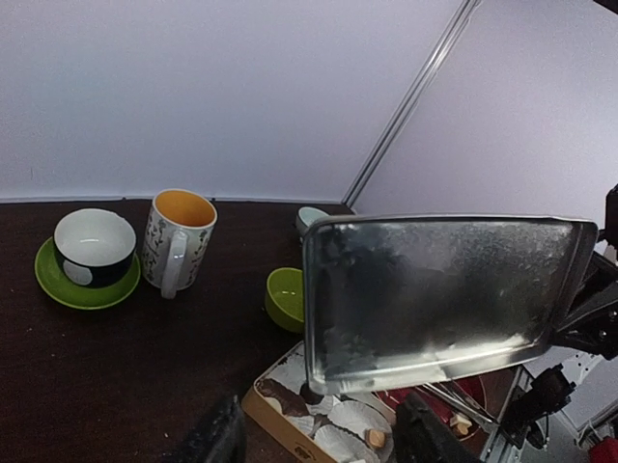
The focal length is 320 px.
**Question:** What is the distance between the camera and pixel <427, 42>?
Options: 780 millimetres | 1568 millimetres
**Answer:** 780 millimetres

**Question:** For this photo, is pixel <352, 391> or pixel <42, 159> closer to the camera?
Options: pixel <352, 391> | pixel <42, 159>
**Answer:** pixel <352, 391>

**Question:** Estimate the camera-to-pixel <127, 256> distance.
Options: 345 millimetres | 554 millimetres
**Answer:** 345 millimetres

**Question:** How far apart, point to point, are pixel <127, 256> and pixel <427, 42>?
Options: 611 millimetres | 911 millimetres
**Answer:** 911 millimetres

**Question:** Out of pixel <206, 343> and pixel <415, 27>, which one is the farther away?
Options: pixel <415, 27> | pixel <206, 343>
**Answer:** pixel <415, 27>

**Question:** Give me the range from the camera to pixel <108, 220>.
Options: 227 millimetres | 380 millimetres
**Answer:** 380 millimetres

